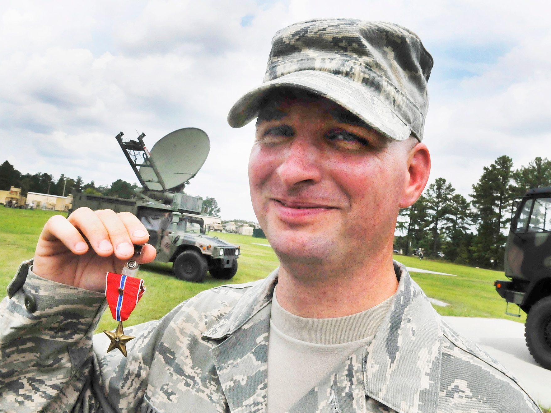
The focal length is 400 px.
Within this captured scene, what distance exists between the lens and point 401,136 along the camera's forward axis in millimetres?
1025

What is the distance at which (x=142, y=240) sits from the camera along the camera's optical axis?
3.48 feet

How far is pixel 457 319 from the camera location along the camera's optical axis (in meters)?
7.99

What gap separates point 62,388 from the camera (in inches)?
47.5

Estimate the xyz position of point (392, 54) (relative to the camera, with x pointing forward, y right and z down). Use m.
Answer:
(1.15, 0.34, -0.44)

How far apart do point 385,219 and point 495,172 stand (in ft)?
121

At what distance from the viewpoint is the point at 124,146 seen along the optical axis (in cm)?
970

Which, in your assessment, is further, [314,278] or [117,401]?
[117,401]

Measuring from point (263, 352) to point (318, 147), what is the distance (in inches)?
24.8

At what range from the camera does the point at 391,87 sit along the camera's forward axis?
3.63ft

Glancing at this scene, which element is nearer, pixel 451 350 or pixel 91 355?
pixel 451 350

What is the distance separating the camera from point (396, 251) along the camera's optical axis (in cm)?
3558

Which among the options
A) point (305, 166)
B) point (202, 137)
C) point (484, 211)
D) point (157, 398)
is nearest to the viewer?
point (305, 166)

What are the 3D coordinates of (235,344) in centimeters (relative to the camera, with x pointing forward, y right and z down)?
(126, -12, 43)

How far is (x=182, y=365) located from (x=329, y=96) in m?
0.95

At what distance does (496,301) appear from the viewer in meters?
12.0

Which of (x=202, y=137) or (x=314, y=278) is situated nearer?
(x=314, y=278)

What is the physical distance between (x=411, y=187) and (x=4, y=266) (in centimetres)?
825

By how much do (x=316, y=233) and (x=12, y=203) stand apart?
14.2 meters

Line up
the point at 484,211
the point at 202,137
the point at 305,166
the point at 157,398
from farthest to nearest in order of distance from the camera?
1. the point at 484,211
2. the point at 202,137
3. the point at 157,398
4. the point at 305,166

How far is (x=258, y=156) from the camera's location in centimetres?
116

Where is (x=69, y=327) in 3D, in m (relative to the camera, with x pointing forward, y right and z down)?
(1.19, -0.60, 0.35)

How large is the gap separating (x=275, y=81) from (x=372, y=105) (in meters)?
0.26
